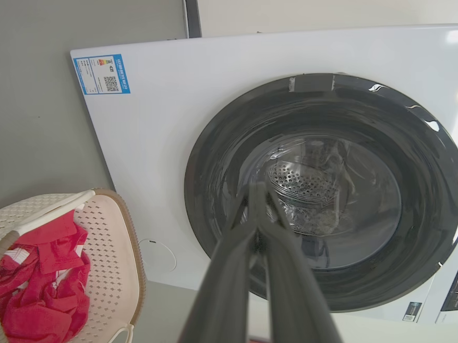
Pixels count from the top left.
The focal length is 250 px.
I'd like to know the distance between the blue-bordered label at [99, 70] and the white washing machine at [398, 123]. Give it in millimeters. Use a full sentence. The blue-bordered label at [99, 70] and the white washing machine at [398, 123] are 520 millimeters apart.
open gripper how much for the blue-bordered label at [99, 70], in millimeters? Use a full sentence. The span of the blue-bordered label at [99, 70] from edge to edge is 66 millimeters.
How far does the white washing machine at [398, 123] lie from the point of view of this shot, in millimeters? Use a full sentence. Relative to the camera, the white washing machine at [398, 123] sits at a depth of 388 millimeters.
